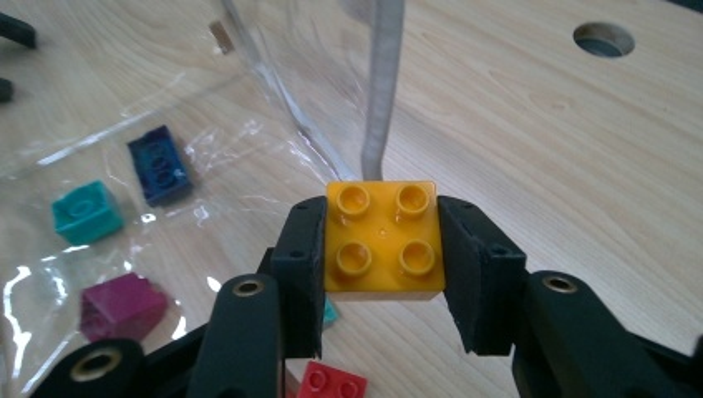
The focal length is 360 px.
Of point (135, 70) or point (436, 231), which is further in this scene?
point (135, 70)

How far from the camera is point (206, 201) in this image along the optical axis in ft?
0.84

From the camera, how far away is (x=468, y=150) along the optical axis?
0.26 metres

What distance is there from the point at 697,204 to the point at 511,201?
0.381 feet

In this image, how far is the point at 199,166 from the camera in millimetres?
272

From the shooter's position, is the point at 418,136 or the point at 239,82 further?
the point at 239,82

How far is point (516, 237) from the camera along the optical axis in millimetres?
228

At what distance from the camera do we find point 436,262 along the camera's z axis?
0.313 ft

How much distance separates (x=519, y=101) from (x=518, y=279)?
253 mm

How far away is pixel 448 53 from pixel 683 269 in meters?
0.23

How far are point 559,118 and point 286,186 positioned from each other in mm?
213

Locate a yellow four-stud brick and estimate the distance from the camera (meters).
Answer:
(383,239), 0.099 meters

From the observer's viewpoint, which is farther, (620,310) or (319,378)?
(620,310)

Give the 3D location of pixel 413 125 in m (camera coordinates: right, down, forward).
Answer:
(0.049, -0.057, 0.280)

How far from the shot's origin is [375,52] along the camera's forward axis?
0.381 feet

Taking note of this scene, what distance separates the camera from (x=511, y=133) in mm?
270

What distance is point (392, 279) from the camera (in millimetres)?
95

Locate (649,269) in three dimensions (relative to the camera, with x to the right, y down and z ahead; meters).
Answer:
(0.177, 0.042, 0.213)
